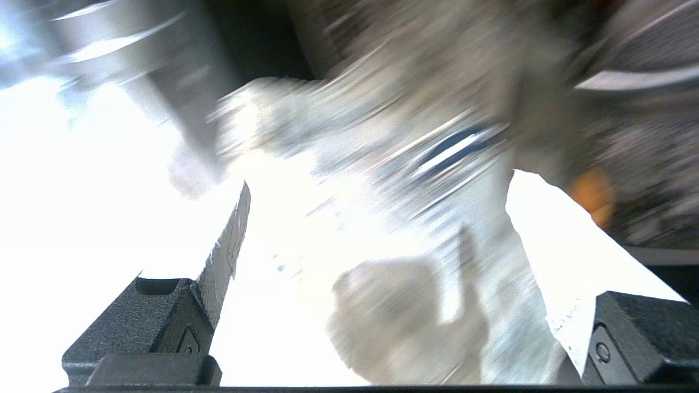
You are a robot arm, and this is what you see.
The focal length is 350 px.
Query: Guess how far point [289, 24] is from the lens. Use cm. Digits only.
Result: 28.8
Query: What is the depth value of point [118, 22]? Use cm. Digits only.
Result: 24.7
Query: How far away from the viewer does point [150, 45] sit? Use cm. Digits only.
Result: 26.6
